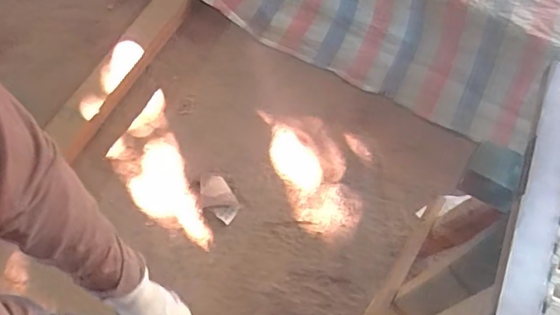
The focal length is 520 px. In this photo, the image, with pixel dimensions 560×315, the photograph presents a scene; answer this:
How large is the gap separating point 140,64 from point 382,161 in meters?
0.839

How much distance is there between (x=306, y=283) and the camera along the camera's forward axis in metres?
1.373

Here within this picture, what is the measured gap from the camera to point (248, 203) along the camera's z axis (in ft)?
4.808

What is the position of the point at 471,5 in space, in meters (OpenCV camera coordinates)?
(0.595, -0.469, 1.593)

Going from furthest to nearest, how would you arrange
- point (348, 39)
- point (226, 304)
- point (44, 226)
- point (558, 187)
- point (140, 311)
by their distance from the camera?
point (348, 39)
point (226, 304)
point (558, 187)
point (140, 311)
point (44, 226)

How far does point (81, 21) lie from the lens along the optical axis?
1815 millimetres

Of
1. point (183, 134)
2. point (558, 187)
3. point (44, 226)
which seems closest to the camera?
point (44, 226)

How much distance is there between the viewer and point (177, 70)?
1687 mm

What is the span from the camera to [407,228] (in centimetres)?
143.6

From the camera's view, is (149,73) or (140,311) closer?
(140,311)

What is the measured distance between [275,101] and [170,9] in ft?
1.562

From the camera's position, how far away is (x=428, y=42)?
5.689ft

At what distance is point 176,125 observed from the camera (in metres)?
1.579

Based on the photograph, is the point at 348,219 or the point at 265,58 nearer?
the point at 348,219

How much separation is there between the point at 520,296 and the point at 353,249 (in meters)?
0.789

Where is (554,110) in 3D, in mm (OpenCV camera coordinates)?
(411, -71, 760)

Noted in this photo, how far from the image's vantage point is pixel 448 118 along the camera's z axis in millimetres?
1769

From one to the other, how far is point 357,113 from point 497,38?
487 mm

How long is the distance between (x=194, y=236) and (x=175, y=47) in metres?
0.651

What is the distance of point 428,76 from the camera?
1.789m

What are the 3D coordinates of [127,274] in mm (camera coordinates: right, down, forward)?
(-161, 124, 550)

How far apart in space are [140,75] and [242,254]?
0.693 m

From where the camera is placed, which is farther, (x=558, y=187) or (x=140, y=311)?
(x=558, y=187)
